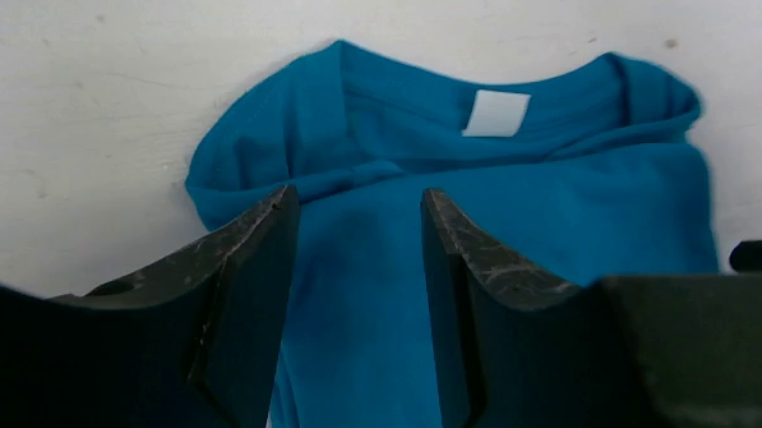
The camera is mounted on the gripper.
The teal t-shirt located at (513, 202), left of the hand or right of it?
That's right.
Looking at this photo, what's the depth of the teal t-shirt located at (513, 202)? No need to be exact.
Estimated at 20 cm.
